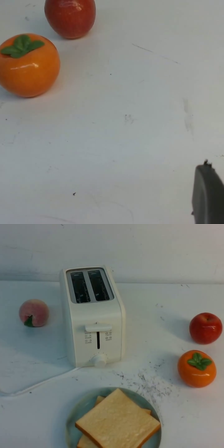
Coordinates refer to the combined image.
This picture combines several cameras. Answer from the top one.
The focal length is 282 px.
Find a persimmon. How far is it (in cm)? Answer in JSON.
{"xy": [26, 65], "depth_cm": 32.9}
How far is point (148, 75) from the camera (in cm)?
37.5
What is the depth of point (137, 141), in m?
0.294
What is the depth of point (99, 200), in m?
0.249
